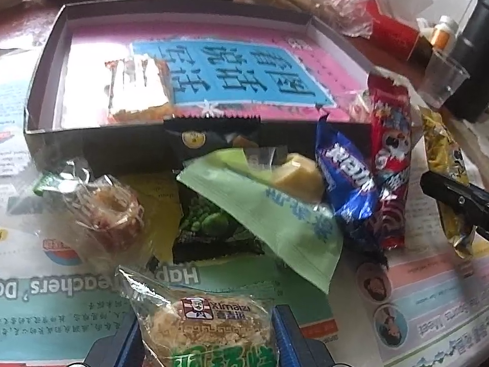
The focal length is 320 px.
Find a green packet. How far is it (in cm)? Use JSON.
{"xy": [302, 234], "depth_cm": 13.3}
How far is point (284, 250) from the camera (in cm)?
12.6
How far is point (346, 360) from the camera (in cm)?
14.2
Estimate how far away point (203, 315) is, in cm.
10.0
